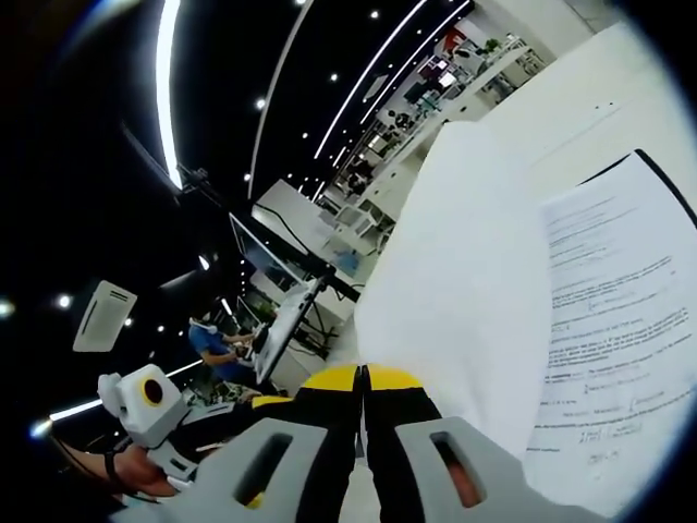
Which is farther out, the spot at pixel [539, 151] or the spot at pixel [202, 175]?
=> the spot at pixel [202, 175]
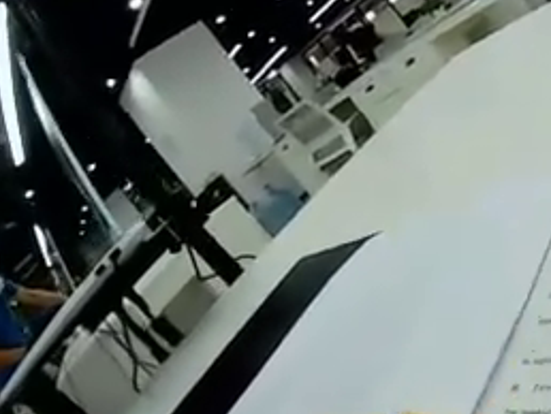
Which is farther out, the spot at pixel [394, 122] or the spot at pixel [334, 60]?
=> the spot at pixel [334, 60]
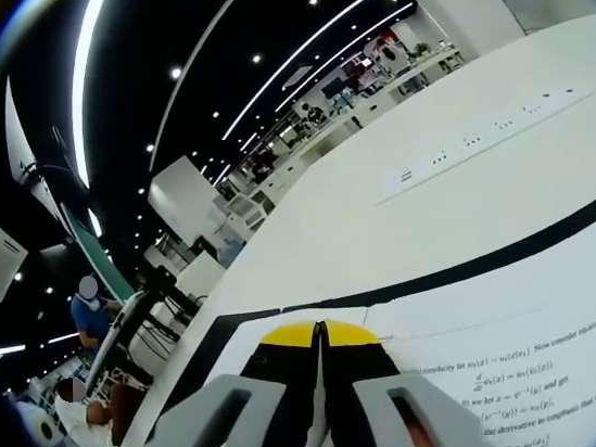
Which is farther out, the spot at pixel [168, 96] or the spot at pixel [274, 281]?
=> the spot at pixel [168, 96]
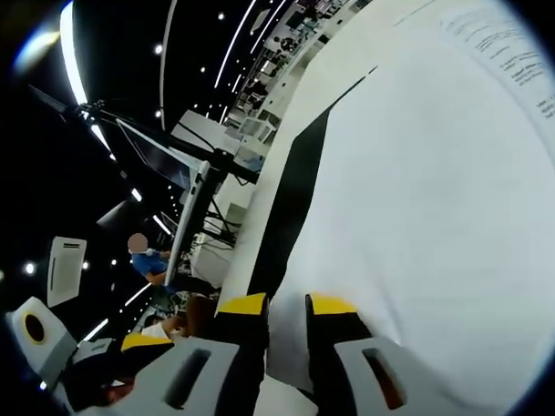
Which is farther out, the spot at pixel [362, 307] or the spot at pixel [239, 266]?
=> the spot at pixel [239, 266]
